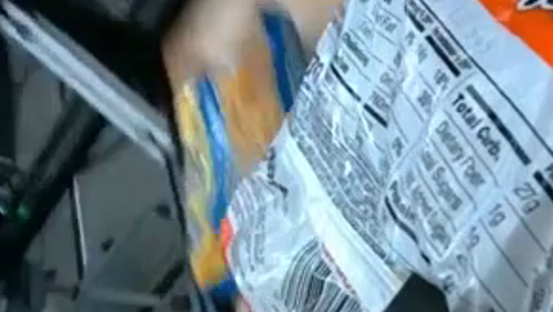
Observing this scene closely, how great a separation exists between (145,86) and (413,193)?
42.7 cm

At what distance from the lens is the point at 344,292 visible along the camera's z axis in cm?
11.1

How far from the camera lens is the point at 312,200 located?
4.95 inches

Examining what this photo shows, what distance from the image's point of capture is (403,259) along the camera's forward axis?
9.7 cm

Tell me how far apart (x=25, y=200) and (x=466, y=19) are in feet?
1.86

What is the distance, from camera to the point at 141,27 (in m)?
0.53

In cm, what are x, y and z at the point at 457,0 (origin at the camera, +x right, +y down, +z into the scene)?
(3.0, -2.6, 10.0)

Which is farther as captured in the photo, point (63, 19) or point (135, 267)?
point (135, 267)

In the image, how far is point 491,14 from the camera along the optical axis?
94 millimetres

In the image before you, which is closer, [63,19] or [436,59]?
[436,59]

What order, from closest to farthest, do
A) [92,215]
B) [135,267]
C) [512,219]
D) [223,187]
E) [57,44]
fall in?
1. [512,219]
2. [223,187]
3. [57,44]
4. [135,267]
5. [92,215]

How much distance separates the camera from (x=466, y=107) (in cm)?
9.2

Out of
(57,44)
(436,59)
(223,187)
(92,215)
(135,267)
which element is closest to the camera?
(436,59)

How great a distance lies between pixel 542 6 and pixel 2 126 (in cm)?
371.4

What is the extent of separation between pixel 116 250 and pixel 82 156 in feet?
6.37

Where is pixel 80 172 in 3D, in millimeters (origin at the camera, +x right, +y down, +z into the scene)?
(-164, 15, 575)

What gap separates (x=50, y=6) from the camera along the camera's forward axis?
0.49 meters

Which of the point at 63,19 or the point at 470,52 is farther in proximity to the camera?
the point at 63,19

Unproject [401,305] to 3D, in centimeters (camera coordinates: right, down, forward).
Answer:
(1.6, 2.0, 7.9)

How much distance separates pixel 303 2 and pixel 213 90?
80 millimetres

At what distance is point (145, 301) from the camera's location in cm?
213.2

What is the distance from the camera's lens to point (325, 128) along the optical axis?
12.6 centimetres

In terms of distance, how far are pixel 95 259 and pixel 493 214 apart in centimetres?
254.7
